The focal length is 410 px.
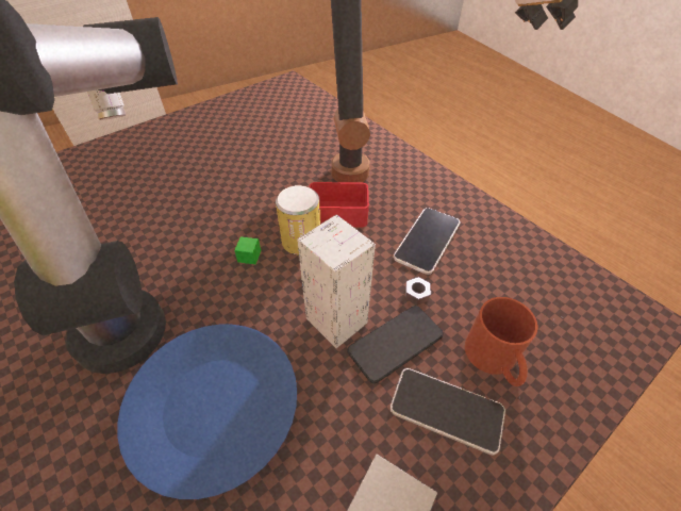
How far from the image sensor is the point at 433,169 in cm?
92.4

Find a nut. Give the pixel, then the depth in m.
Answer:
(415, 296), 0.669 m

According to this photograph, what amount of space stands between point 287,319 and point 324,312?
10.1 cm

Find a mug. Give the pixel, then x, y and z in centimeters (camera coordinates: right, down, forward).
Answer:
(505, 327), at (25.5, 11.1, 62.6)

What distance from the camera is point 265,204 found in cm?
84.4

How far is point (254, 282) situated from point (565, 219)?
1.76 meters

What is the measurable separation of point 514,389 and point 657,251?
1711mm

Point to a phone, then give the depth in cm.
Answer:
(449, 411), 55.8 cm

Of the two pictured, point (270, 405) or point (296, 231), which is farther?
point (296, 231)

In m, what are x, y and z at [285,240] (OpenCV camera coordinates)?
(-0.099, -0.028, 0.731)

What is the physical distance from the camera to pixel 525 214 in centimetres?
197.6

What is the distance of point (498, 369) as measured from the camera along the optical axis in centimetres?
59.1

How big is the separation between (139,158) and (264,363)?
63.1 centimetres

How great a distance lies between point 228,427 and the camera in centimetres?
54.7

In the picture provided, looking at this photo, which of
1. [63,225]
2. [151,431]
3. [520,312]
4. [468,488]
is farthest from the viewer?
[520,312]

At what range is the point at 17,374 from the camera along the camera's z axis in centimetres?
60.0

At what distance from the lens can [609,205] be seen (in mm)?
2018

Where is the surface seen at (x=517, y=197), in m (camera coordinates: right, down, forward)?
(0.898, -0.294, 2.058)

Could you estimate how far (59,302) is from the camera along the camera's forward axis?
499 mm

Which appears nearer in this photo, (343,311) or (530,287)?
(343,311)
